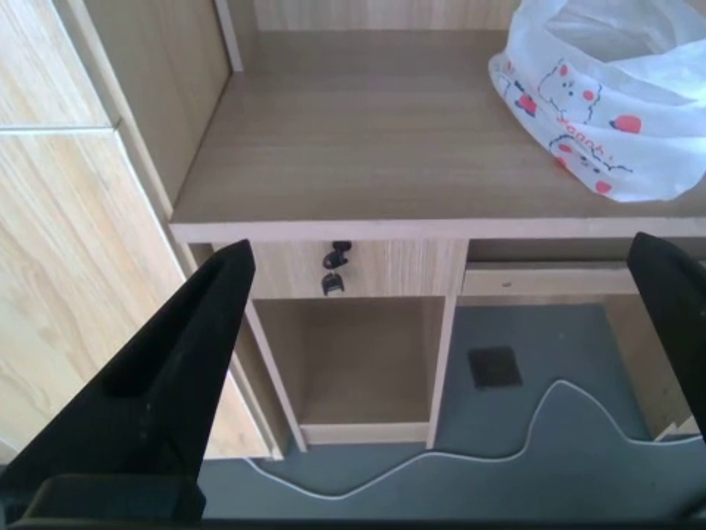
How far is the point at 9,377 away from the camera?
0.69 meters

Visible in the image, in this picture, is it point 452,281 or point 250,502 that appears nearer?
point 452,281

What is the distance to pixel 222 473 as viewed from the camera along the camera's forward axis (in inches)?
37.76

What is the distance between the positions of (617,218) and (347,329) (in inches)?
25.45

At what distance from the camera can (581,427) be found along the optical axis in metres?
0.97

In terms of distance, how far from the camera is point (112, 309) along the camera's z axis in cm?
58.4

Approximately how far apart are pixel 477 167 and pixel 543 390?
0.68m

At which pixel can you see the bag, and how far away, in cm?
[630, 96], 43.3 cm

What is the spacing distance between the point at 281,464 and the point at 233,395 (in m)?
0.30

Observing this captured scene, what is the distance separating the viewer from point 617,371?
41.12 inches

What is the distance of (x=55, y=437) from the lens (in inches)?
2.98

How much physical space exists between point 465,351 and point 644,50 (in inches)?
27.91

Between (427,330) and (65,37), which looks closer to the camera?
(65,37)

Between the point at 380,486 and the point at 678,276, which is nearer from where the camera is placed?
the point at 678,276

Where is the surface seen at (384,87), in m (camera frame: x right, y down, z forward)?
(0.043, -0.234, 0.645)

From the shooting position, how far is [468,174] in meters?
0.53

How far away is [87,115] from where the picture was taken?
0.41 metres

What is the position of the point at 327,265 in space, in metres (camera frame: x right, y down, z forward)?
(-0.026, 0.002, 0.518)
